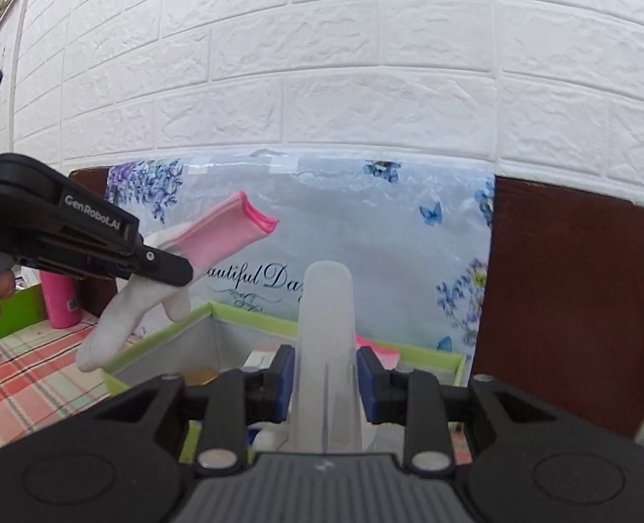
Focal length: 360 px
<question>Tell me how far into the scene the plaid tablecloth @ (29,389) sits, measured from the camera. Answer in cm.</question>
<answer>The camera sees the plaid tablecloth @ (29,389) at a depth of 33.3 centimeters.</answer>
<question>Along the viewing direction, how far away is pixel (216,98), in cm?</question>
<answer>The z-distance from the camera to pixel (216,98) is 36.9 centimeters.</answer>
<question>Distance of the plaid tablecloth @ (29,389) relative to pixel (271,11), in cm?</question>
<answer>The segment joining pixel (271,11) and the plaid tablecloth @ (29,389) has a length of 53.5 centimeters.</answer>
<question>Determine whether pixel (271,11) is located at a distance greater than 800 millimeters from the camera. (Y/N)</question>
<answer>N</answer>
